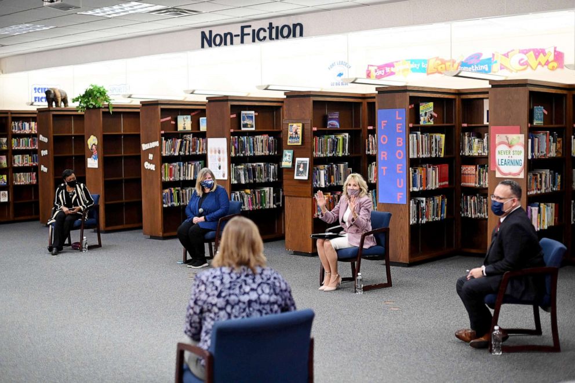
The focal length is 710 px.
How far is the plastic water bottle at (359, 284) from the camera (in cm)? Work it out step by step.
Opposite edges: (359, 272), (359, 294)
True span ≈ 22.9 cm
Span in the image = 294 - 272 = 22 px
Depth = focal length × true span / span in the image = 710 × 22.9 / 22 = 739.0 cm
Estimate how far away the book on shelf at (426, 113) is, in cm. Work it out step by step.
Opposite edges: (427, 102), (427, 124)
True span ≈ 28.8 cm
Span in the image = 124 - 102 = 22 px
Depth = focal length × true span / span in the image = 710 × 28.8 / 22 = 929.5 cm
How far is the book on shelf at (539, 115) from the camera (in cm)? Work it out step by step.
Opposite edges: (539, 105), (539, 125)
True span ≈ 23.4 cm
Span in the image = 125 - 105 = 20 px
Depth = focal length × true span / span in the image = 710 × 23.4 / 20 = 830.7 cm
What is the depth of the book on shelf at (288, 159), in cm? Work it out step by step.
Opposite edges: (288, 149), (287, 168)
True span ≈ 25.1 cm
Span in the image = √((288 - 287)² + (168 - 149)²) = 19 px
Depth = focal length × true span / span in the image = 710 × 25.1 / 19 = 937.9 cm
